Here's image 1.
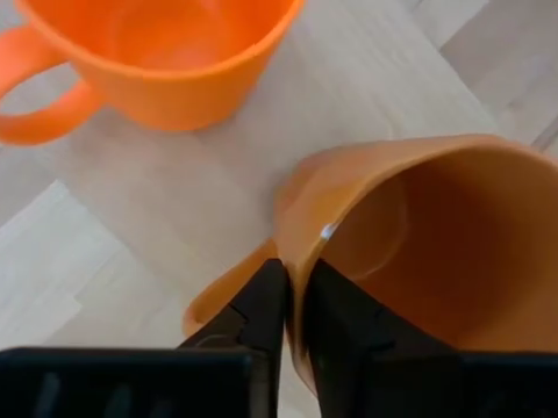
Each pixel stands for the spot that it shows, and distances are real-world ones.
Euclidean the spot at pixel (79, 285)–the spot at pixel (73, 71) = 19.6 centimeters.
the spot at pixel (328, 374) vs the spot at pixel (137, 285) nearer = The spot at pixel (328, 374).
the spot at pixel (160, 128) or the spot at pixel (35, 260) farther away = The spot at pixel (35, 260).
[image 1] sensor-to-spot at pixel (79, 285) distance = 30.5 centimeters.
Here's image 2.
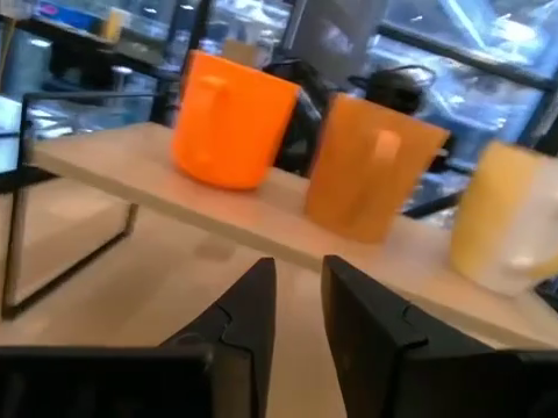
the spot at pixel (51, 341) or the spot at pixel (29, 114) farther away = The spot at pixel (51, 341).
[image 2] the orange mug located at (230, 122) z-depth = 25.9 centimeters.
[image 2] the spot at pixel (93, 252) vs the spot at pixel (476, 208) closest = The spot at pixel (476, 208).
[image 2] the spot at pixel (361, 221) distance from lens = 28.1 centimeters.
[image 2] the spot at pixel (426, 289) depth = 25.3 centimeters.
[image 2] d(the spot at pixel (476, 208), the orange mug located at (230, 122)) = 19.0 centimeters.
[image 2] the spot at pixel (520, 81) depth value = 274.9 centimeters.
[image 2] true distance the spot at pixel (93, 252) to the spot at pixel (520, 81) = 317.3 centimeters.
